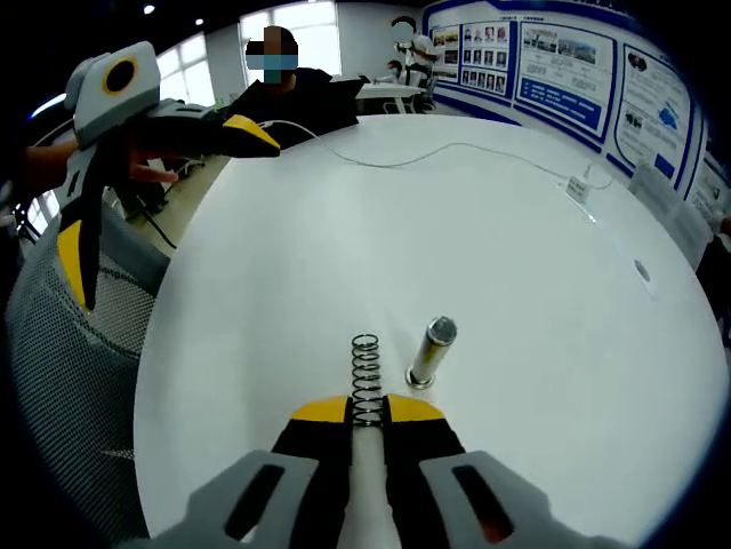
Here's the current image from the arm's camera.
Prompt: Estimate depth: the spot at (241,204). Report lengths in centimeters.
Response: about 26.5 centimeters

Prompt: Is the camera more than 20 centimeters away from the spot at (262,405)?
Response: no

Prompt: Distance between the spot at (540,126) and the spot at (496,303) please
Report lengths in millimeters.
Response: about 2622 millimeters

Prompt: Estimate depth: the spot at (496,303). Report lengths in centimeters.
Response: about 15.7 centimeters

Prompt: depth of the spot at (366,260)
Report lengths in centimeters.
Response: about 18.9 centimeters

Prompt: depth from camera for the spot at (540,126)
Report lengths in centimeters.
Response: about 153.7 centimeters

